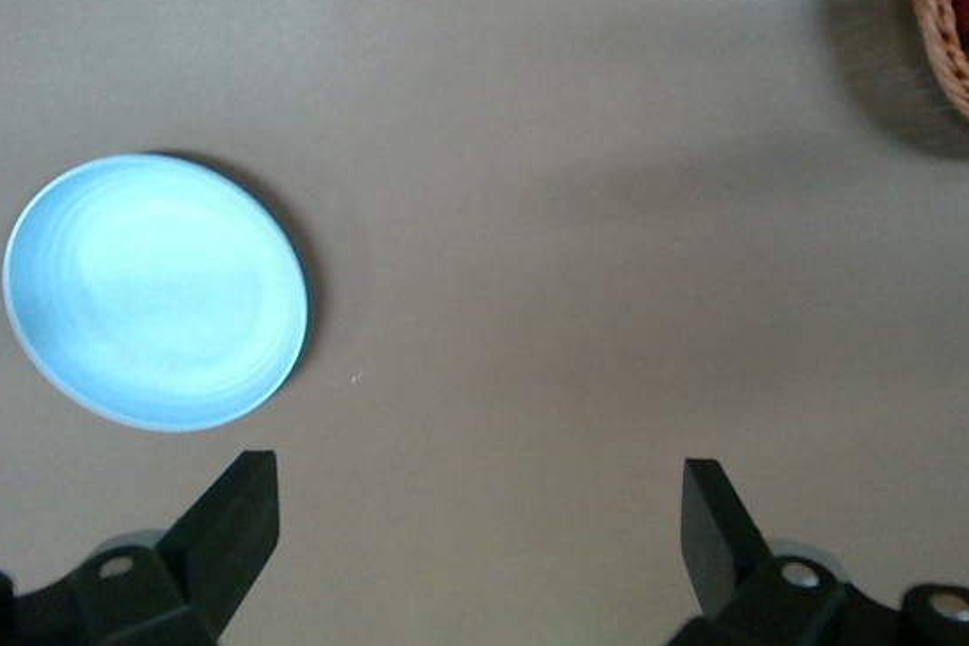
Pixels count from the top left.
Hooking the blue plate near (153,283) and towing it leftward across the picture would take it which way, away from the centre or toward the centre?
away from the centre
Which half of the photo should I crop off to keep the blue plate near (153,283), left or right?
right
